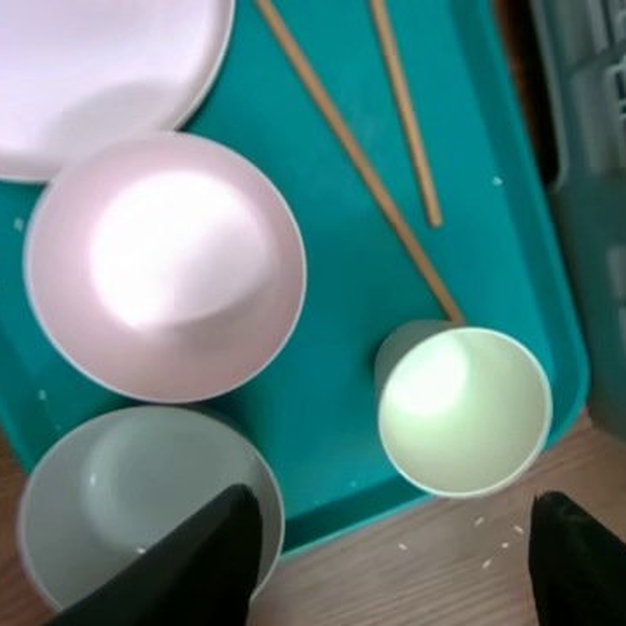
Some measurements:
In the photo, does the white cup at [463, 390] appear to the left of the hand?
No
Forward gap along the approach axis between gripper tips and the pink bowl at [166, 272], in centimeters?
20.0
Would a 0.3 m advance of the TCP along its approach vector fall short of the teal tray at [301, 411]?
No
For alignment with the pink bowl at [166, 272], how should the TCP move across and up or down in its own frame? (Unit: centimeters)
11.9 left and 3.6 down
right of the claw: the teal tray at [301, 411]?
No
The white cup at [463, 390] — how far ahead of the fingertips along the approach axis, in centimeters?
16.6
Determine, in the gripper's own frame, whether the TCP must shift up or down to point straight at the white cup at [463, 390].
down
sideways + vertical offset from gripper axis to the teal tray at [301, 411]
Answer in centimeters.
5.4 left and 11.7 down
